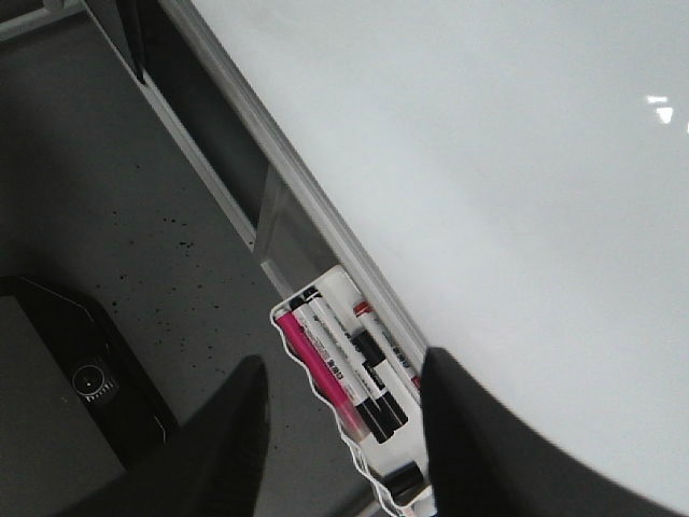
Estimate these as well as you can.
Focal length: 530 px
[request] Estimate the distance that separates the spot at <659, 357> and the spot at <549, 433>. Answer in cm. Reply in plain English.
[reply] About 7.5 centimetres, straight-line.
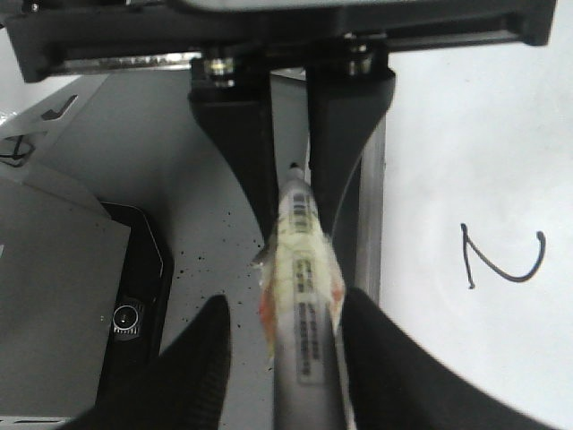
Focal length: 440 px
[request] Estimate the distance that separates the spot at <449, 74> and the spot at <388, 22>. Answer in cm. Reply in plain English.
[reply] About 23.8 centimetres, straight-line.
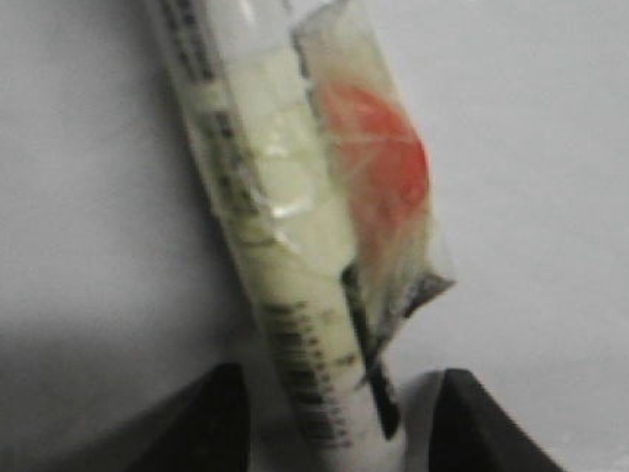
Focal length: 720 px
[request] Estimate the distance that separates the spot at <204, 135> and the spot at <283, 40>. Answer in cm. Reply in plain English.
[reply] About 1.4 centimetres, straight-line.
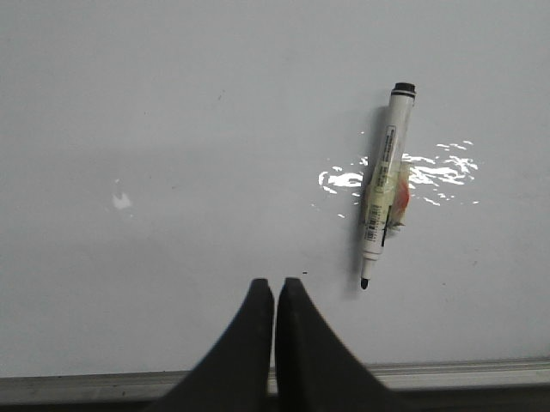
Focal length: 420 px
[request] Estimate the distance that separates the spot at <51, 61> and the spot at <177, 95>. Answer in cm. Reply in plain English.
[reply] About 9.2 centimetres, straight-line.
